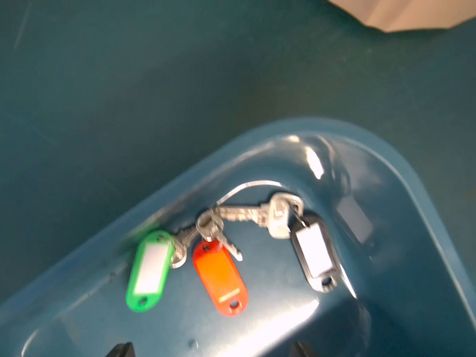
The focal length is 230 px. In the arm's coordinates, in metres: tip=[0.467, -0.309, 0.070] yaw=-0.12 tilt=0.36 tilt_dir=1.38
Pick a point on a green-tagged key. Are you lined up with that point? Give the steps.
Green-tagged key: pixel (149, 270)
Going straight down, the gripper lands at: (210, 291)
Error right in the picture ≈ -0.034 m
Error up in the picture ≈ 0.015 m
Picture right, in the arm's axes = (cos(yaw), sin(yaw)) = (cos(-0.12), sin(-0.12)) = (0.993, -0.120)
Picture up, in the arm's axes = (-sin(yaw), cos(yaw)) = (0.120, 0.993)
Move = error right × picture right + error up × picture up = -0.034 × (0.993, -0.120) + 0.015 × (0.120, 0.993) = (-0.032, 0.019) m
New position = tip + move = (0.467, -0.309) + (-0.032, 0.019) = (0.435, -0.290) m
Distance to move = √((-0.032)² + 0.019²) = 0.037 m
Lined up (within 0.02 m)? 0.037 ≥ 0.02, so no
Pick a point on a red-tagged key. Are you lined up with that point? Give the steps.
Red-tagged key: pixel (219, 280)
Going straight down, the gripper lands at: (210, 291)
Error right in the picture ≈ 0.005 m
Error up in the picture ≈ 0.007 m
Picture right, in the arm's axes = (cos(yaw), sin(yaw)) = (cos(-0.12), sin(-0.12)) = (0.993, -0.120)
Picture up, in the arm's axes = (-sin(yaw), cos(yaw)) = (0.120, 0.993)
Move = error right × picture right + error up × picture up = 0.005 × (0.993, -0.120) + 0.007 × (0.120, 0.993) = (0.006, 0.006) m
New position = tip + move = (0.467, -0.309) + (0.006, 0.006) = (0.473, -0.303) m
Distance to move = √(0.006² + 0.006²) = 0.008 m
Lined up (within 0.02 m)? 0.008 < 0.02, so yes
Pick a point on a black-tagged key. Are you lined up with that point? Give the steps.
Black-tagged key: pixel (313, 251)
Going straight down, the gripper lands at: (210, 291)
Error right in the picture ≈ 0.061 m
Error up in the picture ≈ 0.021 m
Picture right, in the arm's axes = (cos(yaw), sin(yaw)) = (cos(-0.12), sin(-0.12)) = (0.993, -0.120)
Picture up, in the arm's axes = (-sin(yaw), cos(yaw)) = (0.120, 0.993)
Move = error right × picture right + error up × picture up = 0.061 × (0.993, -0.120) + 0.021 × (0.120, 0.993) = (0.063, 0.014) m
New position = tip + move = (0.467, -0.309) + (0.063, 0.014) = (0.530, -0.295) m
Distance to move = √(0.063² + 0.014²) = 0.065 m
Lined up (within 0.02 m)? 0.065 ≥ 0.02, so no
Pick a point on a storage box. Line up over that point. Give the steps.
Storage box: pixel (420, 192)
Going straight down, the gripper lands at: (210, 291)
Error right in the picture ≈ 0.080 m
Error up in the picture ≈ 0.056 m
Picture right, in the arm's axes = (cos(yaw), sin(yaw)) = (cos(-0.12), sin(-0.12)) = (0.993, -0.120)
Picture up, in the arm's axes = (-sin(yaw), cos(yaw)) = (0.120, 0.993)
Move = error right × picture right + error up × picture up = 0.080 × (0.993, -0.120) + 0.056 × (0.120, 0.993) = (0.086, 0.046) m
New position = tip + move = (0.467, -0.309) + (0.086, 0.046) = (0.553, -0.263) m
Distance to move = √(0.086² + 0.046²) = 0.098 m
Lined up to begin with (within 0.02 m)? 0.098 ≥ 0.02, so no
